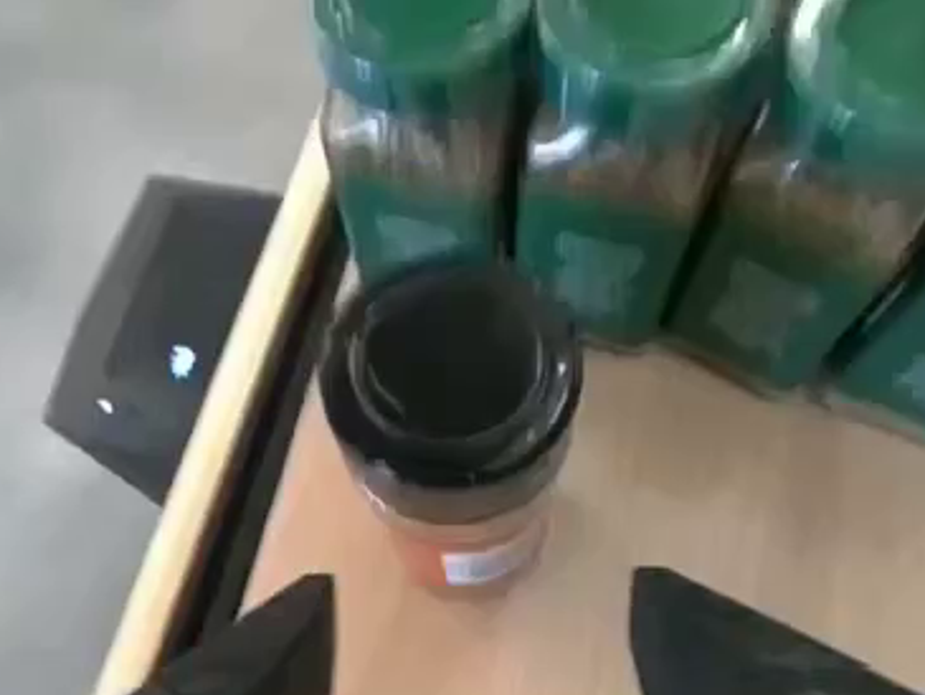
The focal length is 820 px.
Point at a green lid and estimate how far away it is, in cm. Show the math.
Position in the image: (414, 49)
Opposite edges: (323, 54), (515, 54)
Size in pixels = 515 - 323 = 192 px
Actual size ≈ 3.8 cm
Distance from the camera = focal length * actual size / size in pixels = 820 * 3.8 / 192 = 16.2 cm
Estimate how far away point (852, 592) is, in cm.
21.5
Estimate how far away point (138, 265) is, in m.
0.672
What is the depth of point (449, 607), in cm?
22.3
